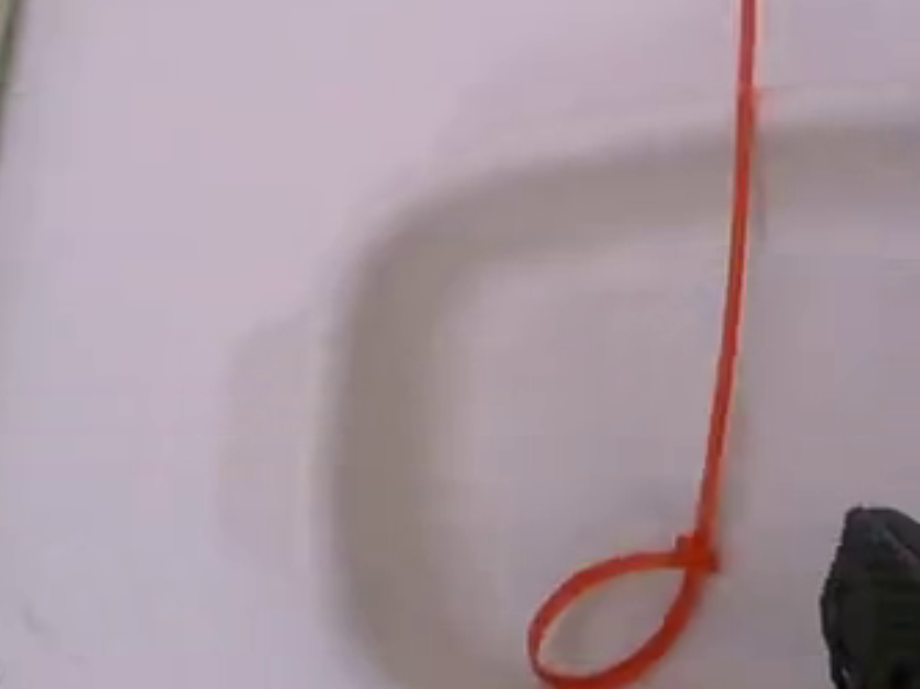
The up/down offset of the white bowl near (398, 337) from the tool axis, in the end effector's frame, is 8.1cm down.
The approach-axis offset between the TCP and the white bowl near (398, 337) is 15.9cm.
